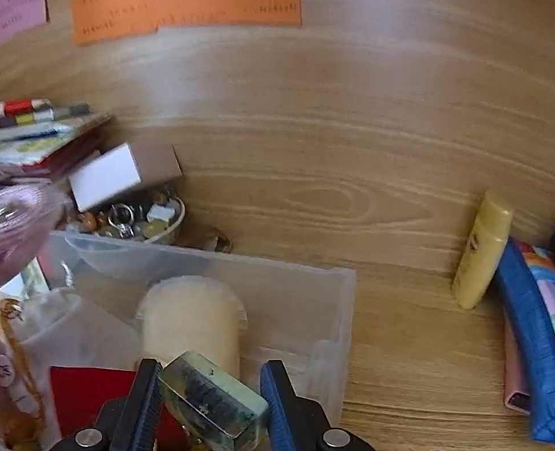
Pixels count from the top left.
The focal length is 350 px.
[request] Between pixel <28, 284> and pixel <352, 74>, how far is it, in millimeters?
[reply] approx. 338 mm
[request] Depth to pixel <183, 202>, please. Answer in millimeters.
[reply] approx. 339 mm
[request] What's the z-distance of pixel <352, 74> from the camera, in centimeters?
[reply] approx. 26.3 cm
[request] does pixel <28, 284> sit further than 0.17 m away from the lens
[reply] yes
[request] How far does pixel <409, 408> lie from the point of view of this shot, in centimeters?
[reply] approx. 20.3 cm
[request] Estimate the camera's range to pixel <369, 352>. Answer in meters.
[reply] approx. 0.245 m
